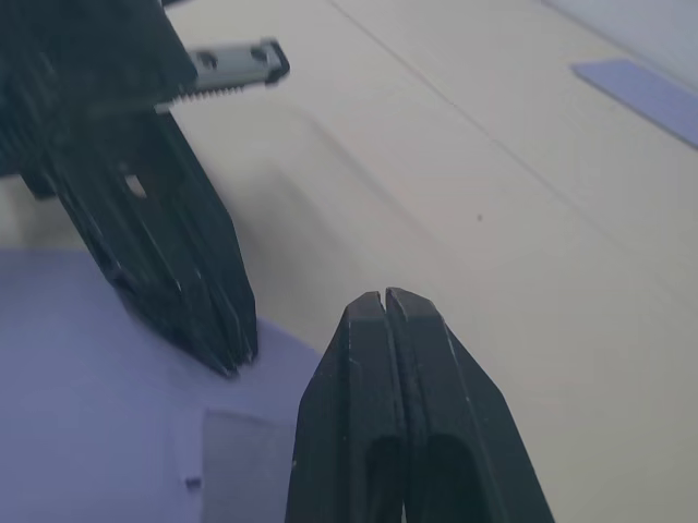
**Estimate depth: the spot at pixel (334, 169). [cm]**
Around 21.2 cm.

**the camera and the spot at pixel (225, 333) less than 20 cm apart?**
Yes

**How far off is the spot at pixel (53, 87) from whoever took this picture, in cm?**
Looks like 9.7 cm.

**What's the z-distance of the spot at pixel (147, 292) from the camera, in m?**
Close to 0.105 m.

